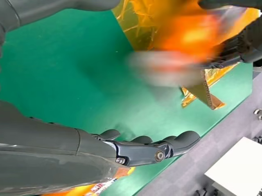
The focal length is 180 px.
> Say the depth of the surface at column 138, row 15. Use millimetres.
roughly 255 mm
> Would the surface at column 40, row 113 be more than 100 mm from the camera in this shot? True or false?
true
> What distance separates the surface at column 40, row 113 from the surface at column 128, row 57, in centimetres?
roughly 14.8 cm
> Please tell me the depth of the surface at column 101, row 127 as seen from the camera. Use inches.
roughly 12.2 in
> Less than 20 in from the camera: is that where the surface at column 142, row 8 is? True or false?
true
